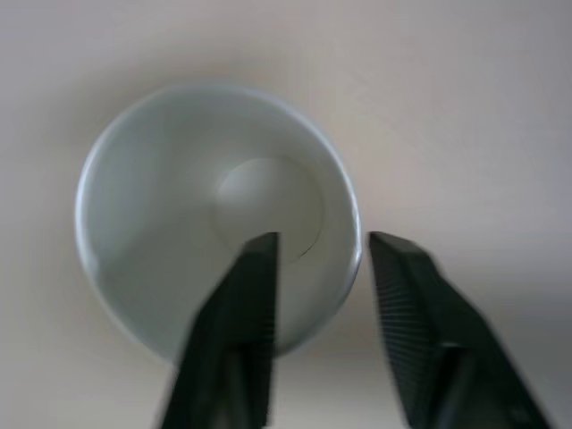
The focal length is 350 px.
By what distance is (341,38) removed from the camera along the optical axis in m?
0.175

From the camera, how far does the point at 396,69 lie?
0.564ft

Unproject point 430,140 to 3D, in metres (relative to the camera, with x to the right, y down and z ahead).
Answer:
(0.070, -0.037, 0.170)

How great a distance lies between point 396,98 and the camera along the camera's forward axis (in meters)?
0.172

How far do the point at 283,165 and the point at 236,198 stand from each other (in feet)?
0.090

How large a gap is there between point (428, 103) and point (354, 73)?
3.9 cm

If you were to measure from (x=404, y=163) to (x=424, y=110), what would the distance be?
0.090 ft

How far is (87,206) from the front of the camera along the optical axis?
89 mm

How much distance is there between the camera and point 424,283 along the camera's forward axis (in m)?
0.071

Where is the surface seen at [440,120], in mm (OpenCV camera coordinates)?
(74, -47, 170)

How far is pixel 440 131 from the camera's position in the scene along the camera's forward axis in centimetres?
17.0

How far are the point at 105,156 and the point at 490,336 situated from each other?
3.75 inches

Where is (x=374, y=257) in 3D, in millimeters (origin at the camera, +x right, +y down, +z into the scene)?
(24, 11, 95)

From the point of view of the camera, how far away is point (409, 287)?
0.072 m

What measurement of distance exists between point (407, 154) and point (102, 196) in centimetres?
13.6

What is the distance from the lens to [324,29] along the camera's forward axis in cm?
17.6

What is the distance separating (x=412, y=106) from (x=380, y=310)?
11.8cm

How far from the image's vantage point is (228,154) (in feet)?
0.497

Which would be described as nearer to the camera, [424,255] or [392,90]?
[424,255]
